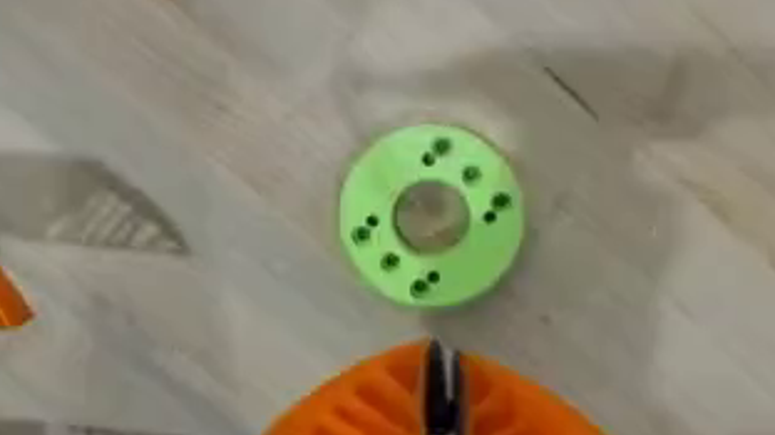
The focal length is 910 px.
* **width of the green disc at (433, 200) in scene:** 8.9 cm
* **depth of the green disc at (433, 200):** 45.7 cm
